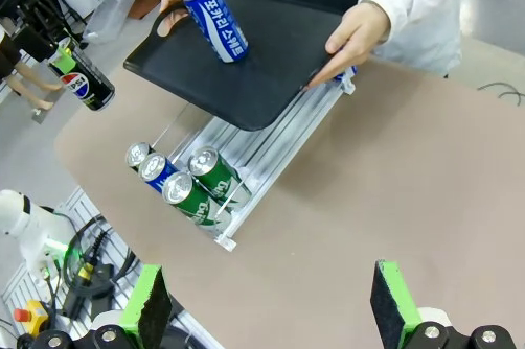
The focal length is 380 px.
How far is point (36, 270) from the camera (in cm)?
84.0
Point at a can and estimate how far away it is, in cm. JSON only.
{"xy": [207, 6], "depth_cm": 51.7}
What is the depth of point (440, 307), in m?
0.457
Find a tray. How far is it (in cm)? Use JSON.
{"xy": [289, 21], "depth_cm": 61.5}
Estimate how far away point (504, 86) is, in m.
1.595
